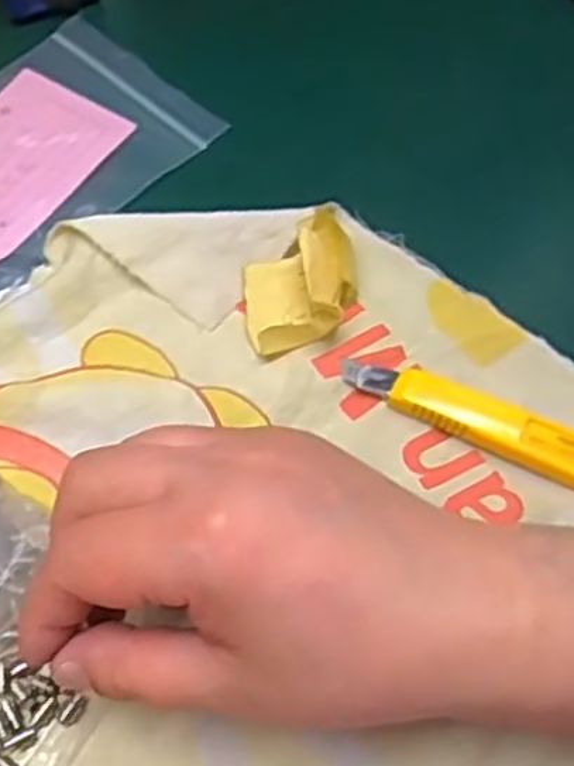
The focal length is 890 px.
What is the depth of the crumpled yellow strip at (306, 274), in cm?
32.7
